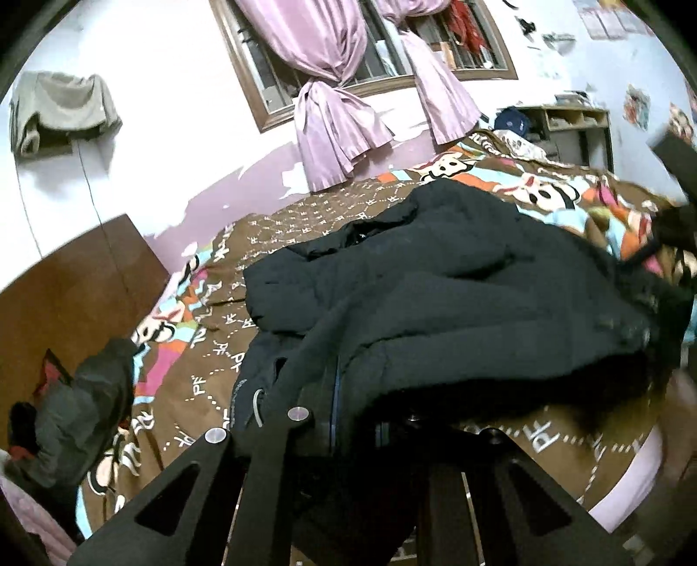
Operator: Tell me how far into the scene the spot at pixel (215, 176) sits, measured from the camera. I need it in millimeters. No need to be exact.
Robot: 1197
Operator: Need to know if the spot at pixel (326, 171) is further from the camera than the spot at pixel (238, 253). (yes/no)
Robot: Yes.
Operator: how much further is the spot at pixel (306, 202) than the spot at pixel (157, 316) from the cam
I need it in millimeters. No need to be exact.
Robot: 412
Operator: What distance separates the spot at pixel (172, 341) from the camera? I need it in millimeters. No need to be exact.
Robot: 600
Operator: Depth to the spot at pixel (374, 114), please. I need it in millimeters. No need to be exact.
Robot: 1171
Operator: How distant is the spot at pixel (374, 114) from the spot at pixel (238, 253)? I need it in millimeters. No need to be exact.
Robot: 990
